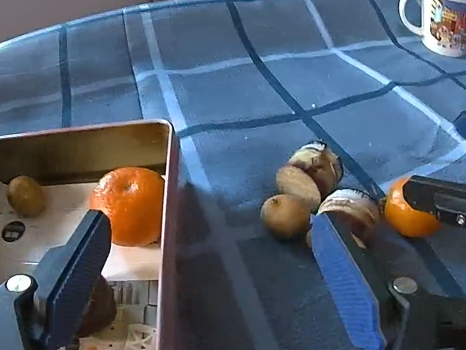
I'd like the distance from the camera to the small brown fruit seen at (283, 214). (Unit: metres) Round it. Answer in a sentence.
From the lens, the small brown fruit seen at (283, 214) is about 0.17 metres away.
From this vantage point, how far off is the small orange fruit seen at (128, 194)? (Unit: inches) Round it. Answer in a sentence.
In this image, the depth of the small orange fruit seen at (128, 194) is roughly 7 inches.
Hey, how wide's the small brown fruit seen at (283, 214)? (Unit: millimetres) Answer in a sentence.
The real width of the small brown fruit seen at (283, 214) is roughly 24 millimetres.
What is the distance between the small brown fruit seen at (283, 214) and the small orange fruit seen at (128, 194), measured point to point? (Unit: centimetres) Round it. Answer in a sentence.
The small brown fruit seen at (283, 214) and the small orange fruit seen at (128, 194) are 8 centimetres apart.
